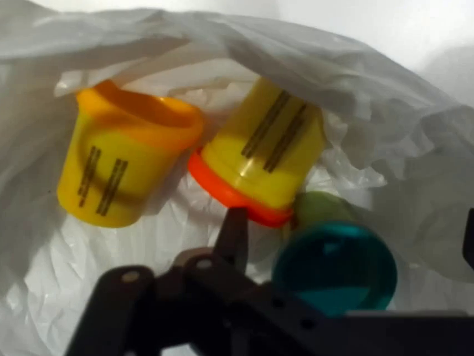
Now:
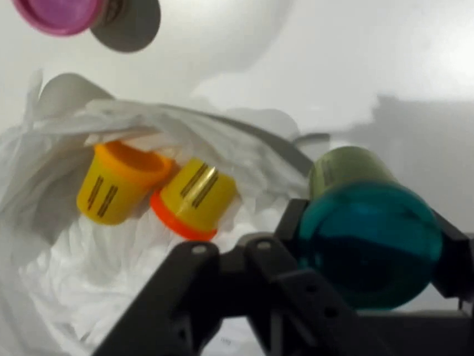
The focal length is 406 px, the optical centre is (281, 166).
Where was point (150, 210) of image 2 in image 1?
[175, 196]
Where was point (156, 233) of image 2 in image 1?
[188, 231]
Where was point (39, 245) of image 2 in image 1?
[6, 278]
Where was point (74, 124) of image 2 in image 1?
[36, 37]
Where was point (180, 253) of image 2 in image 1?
on the gripper
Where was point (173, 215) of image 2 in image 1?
[229, 187]
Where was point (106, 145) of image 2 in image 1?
[95, 89]
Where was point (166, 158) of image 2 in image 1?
[194, 106]
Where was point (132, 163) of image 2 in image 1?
[145, 114]
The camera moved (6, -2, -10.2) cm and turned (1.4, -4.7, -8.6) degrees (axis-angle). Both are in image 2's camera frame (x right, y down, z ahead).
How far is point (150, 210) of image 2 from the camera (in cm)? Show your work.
Same point in image 1: (175, 196)
Lens distortion: small
Corrected for the turn = (175, 196) rotated by (-1.4, 4.7, 8.6) degrees = (206, 192)
Shift in x = 206 - 150 = 56 px
Pixels from centre = 206 - 281 = -75 px
Depth = (focal length × move right - pixels from centre × move ahead) / shift = (406 × 6 - (-75) × (-10.2)) / 56 = (2436 - 765) / 56 = 1671 / 56 = 29.8 cm
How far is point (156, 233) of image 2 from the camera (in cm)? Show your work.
Same point in image 1: (188, 231)
Lens distortion: small
Corrected for the turn = (188, 231) rotated by (-1.4, 4.7, 8.6) degrees = (213, 228)
Shift in x = 213 - 156 = 57 px
Pixels from centre = 213 - 281 = -68 px
Depth = (focal length × move right - pixels from centre × move ahead) / shift = (406 × 6 - (-68) × (-10.2)) / 57 = (2436 - 693.6) / 57 = 1742.4 / 57 = 30.6 cm
